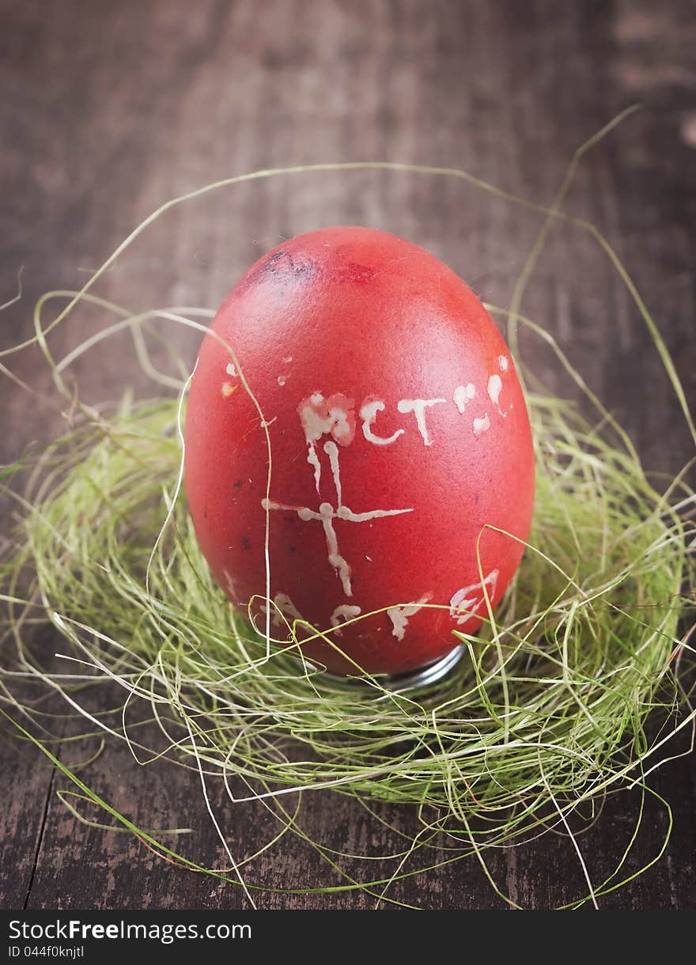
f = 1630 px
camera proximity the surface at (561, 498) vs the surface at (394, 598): surface at (394, 598)
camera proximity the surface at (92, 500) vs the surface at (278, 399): surface at (278, 399)
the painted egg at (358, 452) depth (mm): 199
